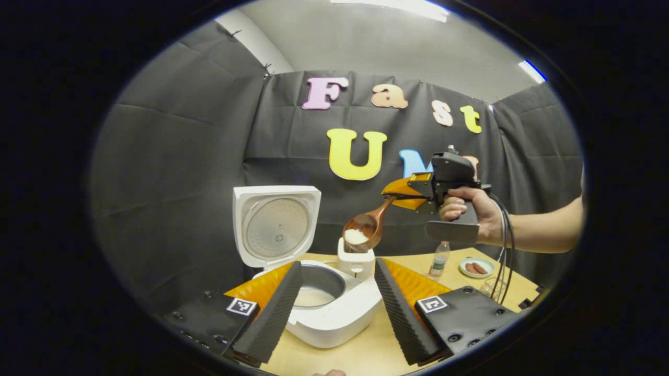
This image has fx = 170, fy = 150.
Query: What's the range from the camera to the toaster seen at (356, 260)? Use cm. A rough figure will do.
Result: ~53cm
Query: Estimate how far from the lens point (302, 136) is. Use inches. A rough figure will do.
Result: ~37in
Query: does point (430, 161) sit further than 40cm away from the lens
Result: Yes
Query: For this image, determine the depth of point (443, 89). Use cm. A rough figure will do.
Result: ~84cm
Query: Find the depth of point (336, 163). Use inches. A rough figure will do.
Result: ~37in
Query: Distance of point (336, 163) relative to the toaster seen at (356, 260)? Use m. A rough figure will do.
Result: ~0.61m
